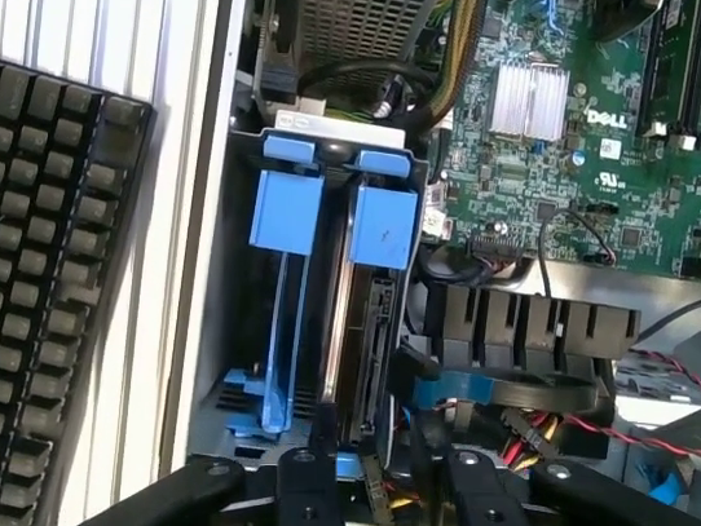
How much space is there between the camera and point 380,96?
1.015ft

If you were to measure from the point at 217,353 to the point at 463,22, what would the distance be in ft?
0.616

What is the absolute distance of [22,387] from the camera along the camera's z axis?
29.1cm

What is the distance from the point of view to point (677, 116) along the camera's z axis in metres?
0.297

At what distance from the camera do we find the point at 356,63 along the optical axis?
22.6cm

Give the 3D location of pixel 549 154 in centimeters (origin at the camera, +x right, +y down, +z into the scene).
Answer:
(12.4, -6.8, 32.2)

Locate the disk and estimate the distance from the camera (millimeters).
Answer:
(370, 334), 183 millimeters

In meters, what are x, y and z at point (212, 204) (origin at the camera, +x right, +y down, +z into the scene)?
(-0.043, -0.018, 0.156)

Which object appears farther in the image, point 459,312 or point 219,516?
point 459,312

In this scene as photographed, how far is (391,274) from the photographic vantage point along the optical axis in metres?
0.188

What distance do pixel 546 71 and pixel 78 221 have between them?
0.292 metres

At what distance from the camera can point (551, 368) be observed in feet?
0.812

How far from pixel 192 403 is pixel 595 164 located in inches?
11.19

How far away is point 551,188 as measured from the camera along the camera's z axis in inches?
12.71

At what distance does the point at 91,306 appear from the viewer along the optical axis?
0.302 m

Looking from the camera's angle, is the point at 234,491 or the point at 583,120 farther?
the point at 583,120

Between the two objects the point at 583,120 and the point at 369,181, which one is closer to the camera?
the point at 369,181

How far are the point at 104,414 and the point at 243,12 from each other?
0.901ft
